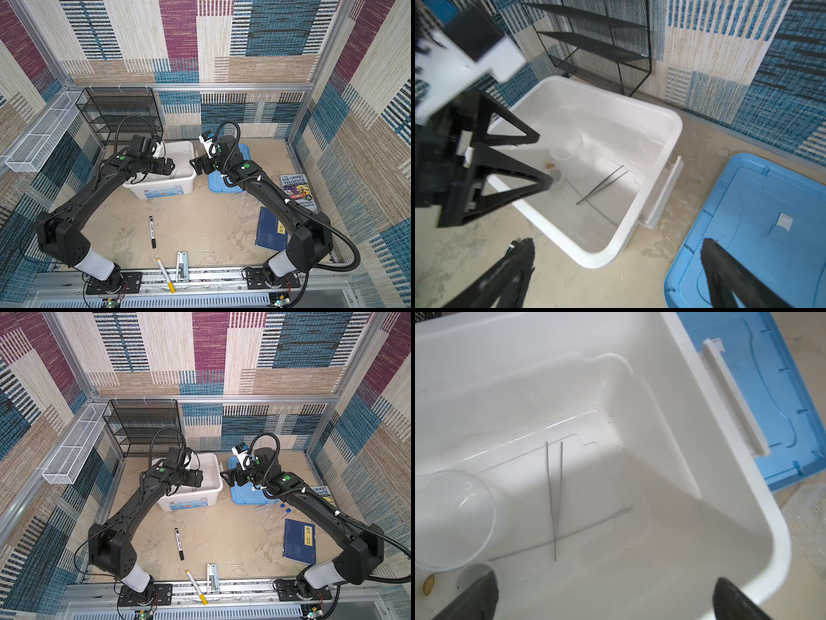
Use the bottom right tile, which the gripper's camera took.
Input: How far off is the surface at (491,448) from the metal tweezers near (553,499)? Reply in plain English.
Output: The surface at (491,448) lies at a distance from the metal tweezers near (553,499) of about 10.1 cm.
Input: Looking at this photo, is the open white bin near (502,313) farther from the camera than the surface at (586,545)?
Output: nope
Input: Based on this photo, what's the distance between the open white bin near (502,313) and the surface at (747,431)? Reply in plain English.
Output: Going straight from the open white bin near (502,313) to the surface at (747,431) covers 18.9 cm.
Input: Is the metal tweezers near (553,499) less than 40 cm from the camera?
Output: yep
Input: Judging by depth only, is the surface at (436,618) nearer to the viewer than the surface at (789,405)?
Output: yep
